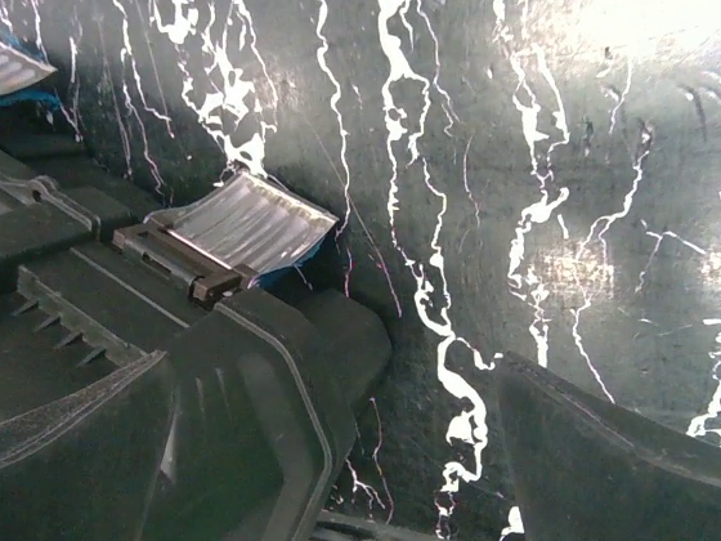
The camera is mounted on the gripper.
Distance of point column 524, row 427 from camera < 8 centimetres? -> Nope
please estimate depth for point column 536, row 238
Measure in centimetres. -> 27 centimetres
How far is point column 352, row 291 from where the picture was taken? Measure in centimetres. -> 32 centimetres
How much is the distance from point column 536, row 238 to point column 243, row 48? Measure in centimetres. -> 19 centimetres
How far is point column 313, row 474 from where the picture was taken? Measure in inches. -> 8 inches
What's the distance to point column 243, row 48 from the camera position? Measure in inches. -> 12 inches
